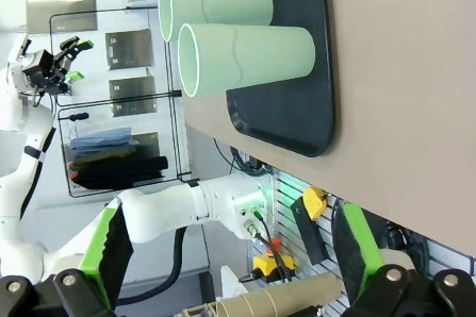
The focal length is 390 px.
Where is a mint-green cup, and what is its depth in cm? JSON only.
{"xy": [223, 56], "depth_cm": 42.5}
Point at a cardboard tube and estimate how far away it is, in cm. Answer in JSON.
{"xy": [246, 312], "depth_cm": 64.8}
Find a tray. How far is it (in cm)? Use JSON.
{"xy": [289, 115], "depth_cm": 55.8}
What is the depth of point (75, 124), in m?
3.944
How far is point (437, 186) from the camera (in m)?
0.313
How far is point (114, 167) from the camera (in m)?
4.073
